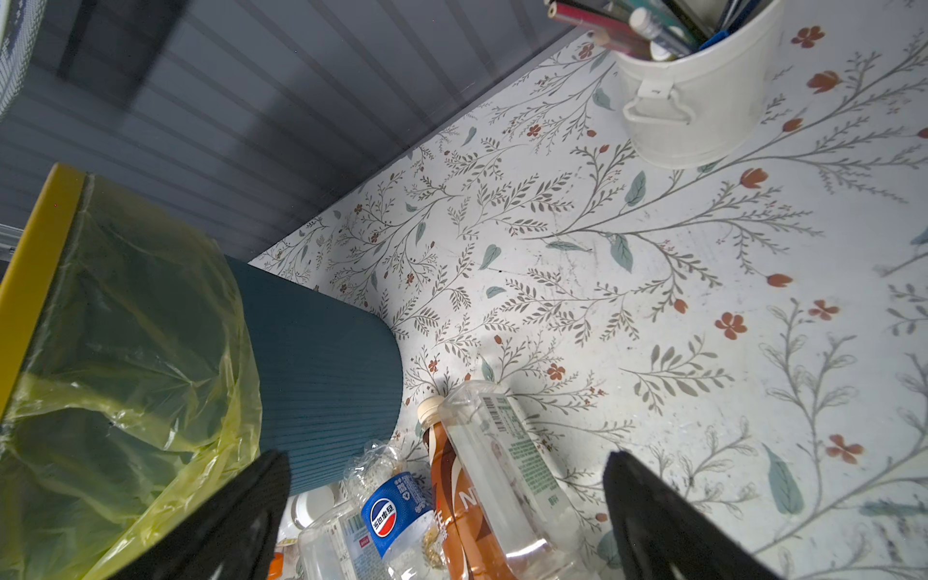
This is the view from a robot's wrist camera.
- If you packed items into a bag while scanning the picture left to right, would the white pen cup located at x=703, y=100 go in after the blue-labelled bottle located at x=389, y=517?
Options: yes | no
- yes
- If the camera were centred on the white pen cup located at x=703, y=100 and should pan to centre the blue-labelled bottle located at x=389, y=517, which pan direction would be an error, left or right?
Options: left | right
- right
